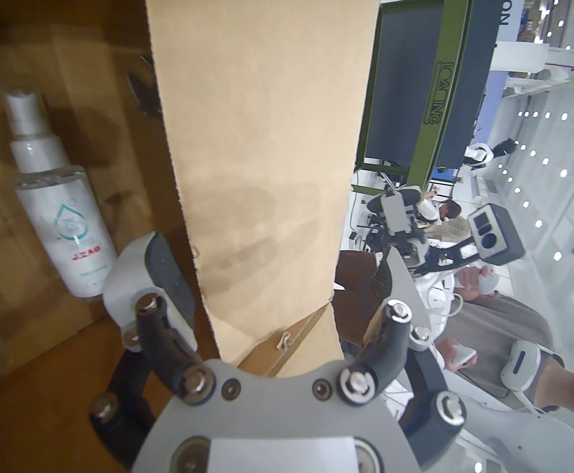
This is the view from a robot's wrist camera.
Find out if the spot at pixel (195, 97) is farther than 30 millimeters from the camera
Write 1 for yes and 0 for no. 1
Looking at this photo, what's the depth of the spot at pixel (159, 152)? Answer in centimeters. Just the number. 18.7
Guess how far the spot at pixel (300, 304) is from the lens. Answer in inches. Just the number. 7.3
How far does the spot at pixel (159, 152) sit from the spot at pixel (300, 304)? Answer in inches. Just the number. 7.2
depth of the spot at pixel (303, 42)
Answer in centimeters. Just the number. 9.7
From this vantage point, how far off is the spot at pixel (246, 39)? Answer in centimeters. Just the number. 8.4
